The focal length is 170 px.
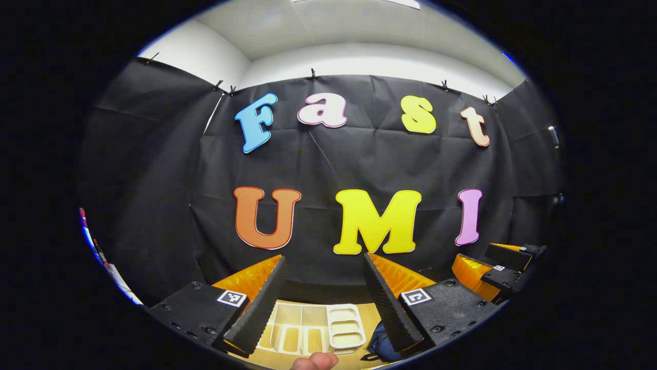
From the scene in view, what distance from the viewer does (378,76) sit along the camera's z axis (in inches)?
28.20

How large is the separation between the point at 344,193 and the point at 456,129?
2.257 feet

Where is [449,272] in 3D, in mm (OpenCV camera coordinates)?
(564, 453, 491)

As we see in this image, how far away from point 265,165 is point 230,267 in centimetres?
54.3

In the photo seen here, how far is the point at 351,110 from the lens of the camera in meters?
0.689

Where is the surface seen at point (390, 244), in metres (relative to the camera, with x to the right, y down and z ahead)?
(0.234, 0.247, 0.541)

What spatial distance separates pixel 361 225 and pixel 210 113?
1110 mm

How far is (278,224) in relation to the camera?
56.2 centimetres

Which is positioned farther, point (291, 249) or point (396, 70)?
point (396, 70)

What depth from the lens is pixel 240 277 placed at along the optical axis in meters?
0.082

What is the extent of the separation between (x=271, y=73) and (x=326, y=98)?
23.94 inches

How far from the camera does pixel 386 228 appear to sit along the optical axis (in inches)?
21.56

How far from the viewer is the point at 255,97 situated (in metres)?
0.770

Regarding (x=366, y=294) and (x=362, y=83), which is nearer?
(x=366, y=294)

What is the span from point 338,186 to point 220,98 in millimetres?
1048

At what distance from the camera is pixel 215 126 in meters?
0.701

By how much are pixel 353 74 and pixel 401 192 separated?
83.3 cm

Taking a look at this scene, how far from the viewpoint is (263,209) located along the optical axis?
580 mm

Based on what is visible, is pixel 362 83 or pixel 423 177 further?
pixel 362 83

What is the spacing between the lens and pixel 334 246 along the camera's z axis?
1.792 ft

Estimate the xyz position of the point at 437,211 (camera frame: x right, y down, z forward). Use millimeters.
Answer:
(447, 117, 547)
